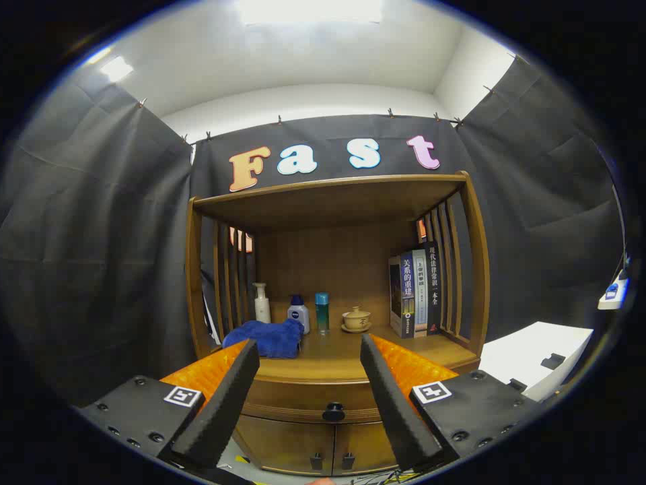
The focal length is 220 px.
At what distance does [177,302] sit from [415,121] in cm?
178.6

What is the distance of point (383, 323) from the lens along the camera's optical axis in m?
0.659

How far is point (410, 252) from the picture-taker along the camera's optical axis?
51.4 centimetres

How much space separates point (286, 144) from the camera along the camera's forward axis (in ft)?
3.473

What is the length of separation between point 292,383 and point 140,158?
1.273m

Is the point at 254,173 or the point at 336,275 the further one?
the point at 254,173

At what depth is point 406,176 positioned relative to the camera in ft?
1.221

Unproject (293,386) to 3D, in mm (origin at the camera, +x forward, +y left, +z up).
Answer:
(307, 48, -300)

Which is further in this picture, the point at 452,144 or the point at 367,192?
the point at 452,144

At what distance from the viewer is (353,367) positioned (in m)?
0.374

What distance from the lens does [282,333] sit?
47.9 cm

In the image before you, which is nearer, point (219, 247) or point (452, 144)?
point (219, 247)

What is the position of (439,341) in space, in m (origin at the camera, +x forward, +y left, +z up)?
(0.426, -0.296, -0.280)

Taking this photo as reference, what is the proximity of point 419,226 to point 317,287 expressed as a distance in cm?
41.0

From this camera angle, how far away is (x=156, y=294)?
798mm

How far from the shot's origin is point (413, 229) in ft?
2.296

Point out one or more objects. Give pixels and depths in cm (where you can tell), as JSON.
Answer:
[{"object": "saucer", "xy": [356, 329], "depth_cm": 60.7}, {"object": "worktop", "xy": [332, 360], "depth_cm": 42.2}, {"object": "white pump bottle", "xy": [261, 304], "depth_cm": 63.4}, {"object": "crumpled blue towel", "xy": [267, 337], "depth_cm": 45.6}, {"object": "drawer knob", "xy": [334, 410]}, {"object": "teal bottle", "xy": [321, 311], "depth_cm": 63.6}]

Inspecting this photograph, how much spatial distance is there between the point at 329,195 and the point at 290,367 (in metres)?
0.424
